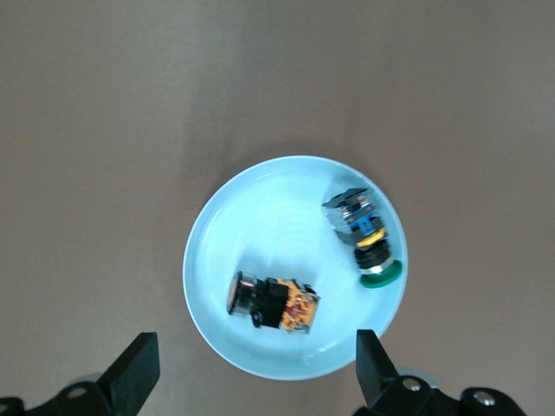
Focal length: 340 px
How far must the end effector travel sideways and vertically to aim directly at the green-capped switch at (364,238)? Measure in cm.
7.5 right, 3.3 up
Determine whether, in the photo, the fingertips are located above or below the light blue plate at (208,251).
below
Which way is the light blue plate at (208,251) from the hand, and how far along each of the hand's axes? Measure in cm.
4.7 left, 2.1 up, 10.8 forward
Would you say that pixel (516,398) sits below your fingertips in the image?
yes
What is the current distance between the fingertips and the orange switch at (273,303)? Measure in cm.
9.4
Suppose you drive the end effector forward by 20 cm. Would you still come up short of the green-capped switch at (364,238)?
no
